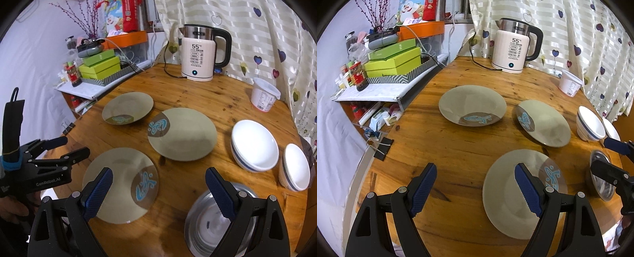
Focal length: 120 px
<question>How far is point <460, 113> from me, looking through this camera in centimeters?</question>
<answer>It's roughly 24.9 cm from the lens.</answer>
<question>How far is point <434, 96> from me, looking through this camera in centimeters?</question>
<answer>It's roughly 30.2 cm from the lens.</answer>
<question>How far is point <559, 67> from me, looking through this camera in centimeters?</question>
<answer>It's roughly 52.9 cm from the lens.</answer>
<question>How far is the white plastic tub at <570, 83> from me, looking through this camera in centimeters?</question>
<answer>It's roughly 35.4 cm from the lens.</answer>
